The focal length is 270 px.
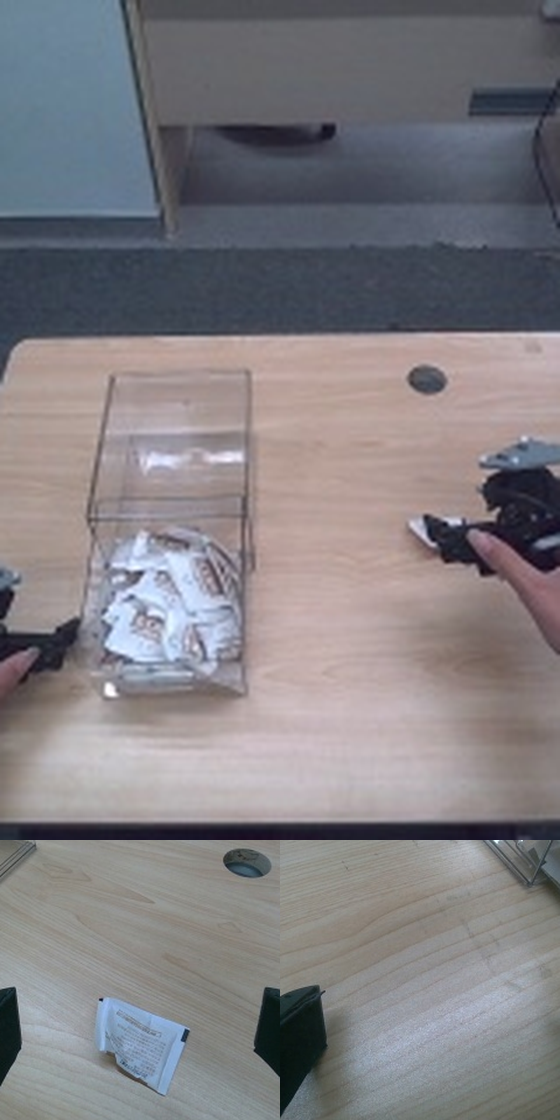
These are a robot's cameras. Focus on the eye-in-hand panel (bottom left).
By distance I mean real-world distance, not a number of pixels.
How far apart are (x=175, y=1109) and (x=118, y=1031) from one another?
60 mm

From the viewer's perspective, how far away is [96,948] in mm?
231

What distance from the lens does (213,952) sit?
23.5cm

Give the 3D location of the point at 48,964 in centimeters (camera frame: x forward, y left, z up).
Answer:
(22.0, 7.7, 1.3)

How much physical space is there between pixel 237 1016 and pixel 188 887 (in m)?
0.141

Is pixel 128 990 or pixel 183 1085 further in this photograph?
pixel 128 990

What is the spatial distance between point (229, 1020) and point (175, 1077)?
60 millimetres

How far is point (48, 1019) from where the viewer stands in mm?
195

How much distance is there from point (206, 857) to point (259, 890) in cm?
6.9

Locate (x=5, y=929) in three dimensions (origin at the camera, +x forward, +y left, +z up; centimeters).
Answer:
(23.7, 12.4, 4.6)

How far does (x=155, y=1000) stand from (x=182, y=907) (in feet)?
0.341

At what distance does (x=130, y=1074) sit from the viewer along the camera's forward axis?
179mm

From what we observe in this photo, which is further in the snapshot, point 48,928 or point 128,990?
point 48,928

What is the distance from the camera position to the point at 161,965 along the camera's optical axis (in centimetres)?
22.6

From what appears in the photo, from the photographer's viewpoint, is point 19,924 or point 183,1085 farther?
point 19,924

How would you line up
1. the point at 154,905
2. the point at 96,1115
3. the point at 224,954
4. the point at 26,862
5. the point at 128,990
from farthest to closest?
the point at 26,862
the point at 154,905
the point at 224,954
the point at 128,990
the point at 96,1115

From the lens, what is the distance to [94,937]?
23.8 cm

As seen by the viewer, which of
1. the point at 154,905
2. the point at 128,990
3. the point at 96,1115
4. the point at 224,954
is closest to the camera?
the point at 96,1115

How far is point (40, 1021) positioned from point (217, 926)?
174mm

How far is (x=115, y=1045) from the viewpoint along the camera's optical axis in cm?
17.6

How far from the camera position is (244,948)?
0.239 m

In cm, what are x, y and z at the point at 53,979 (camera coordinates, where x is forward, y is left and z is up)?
(21.3, 7.0, 0.1)

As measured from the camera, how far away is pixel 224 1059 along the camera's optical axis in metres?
0.188
